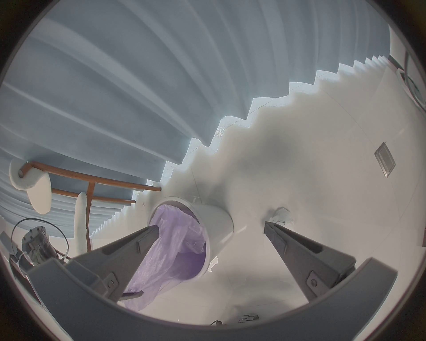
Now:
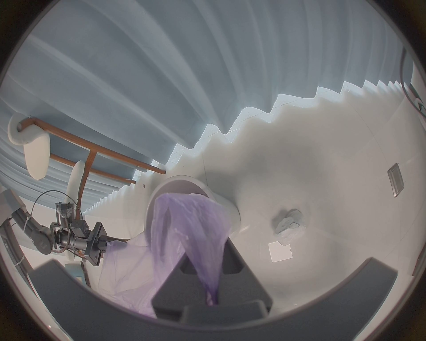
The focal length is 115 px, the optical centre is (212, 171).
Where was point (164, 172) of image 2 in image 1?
[160, 189]
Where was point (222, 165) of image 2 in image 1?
[210, 176]
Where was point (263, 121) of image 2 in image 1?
[242, 127]
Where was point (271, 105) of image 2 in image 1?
[247, 111]
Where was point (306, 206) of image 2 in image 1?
[293, 202]
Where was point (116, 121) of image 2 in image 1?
[107, 152]
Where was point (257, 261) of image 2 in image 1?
[255, 259]
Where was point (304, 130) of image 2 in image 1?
[281, 129]
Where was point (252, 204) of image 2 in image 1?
[241, 208]
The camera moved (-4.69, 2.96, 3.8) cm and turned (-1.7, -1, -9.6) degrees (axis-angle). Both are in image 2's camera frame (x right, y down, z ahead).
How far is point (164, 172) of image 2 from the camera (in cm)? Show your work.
Same point in image 1: (160, 189)
Lens distortion: small
Corrected for the turn = (160, 189) rotated by (1.7, 1, 9.6) degrees = (161, 177)
Parallax in y = 177 - 172 = 5 px, too small to triangulate
Depth by eye ≈ 65.1 cm
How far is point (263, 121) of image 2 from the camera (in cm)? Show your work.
Same point in image 1: (242, 127)
Lens distortion: too large to triangulate
Depth by eye ≈ 47.6 cm
